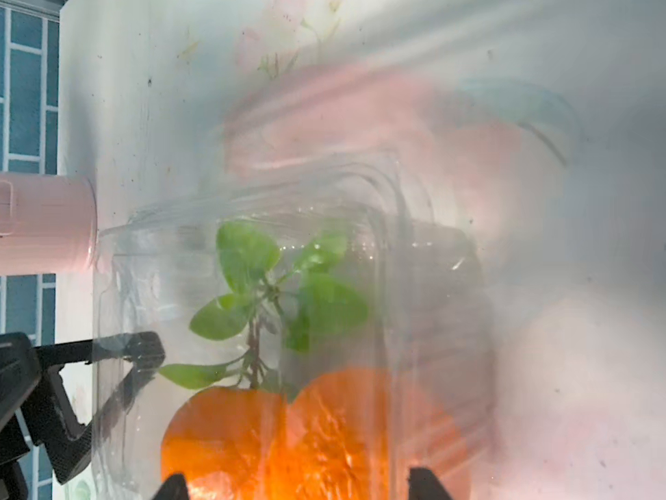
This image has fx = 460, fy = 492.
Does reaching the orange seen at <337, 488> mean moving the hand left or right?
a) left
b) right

b

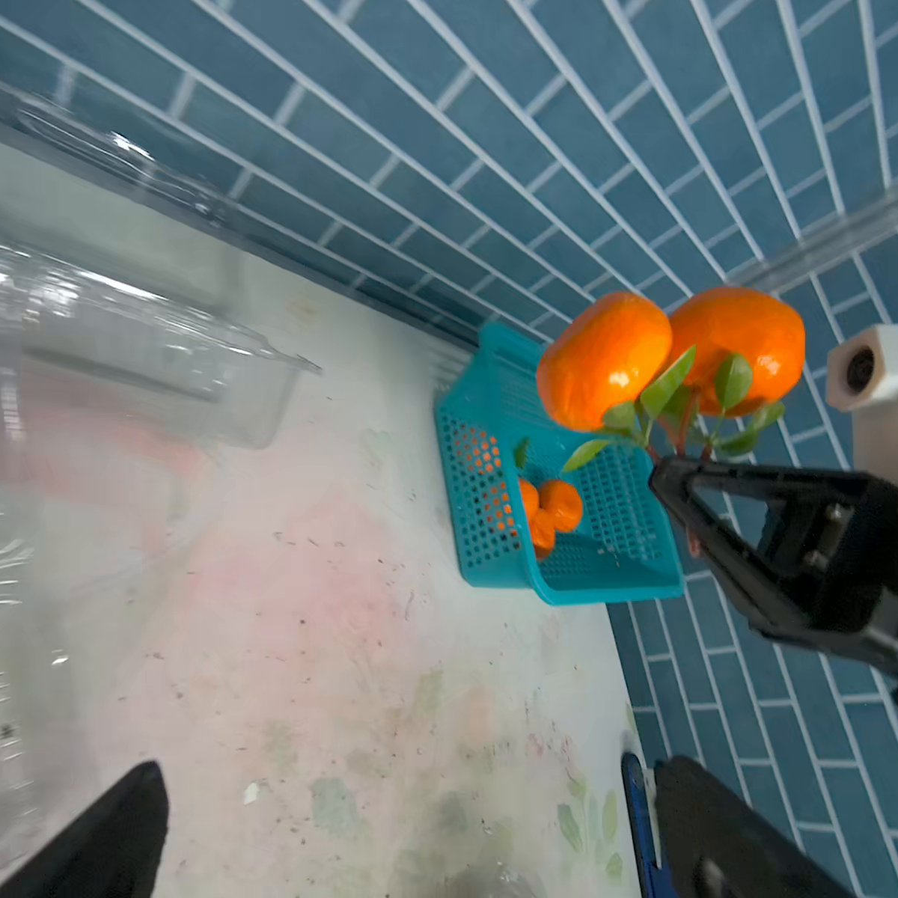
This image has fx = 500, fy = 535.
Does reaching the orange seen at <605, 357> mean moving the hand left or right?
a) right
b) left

a

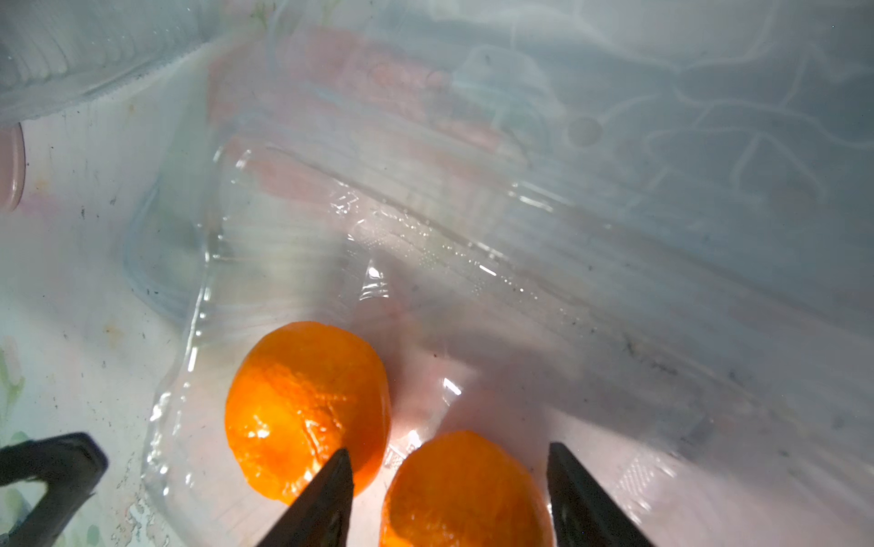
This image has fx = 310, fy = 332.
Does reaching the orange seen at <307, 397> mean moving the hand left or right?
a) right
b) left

b

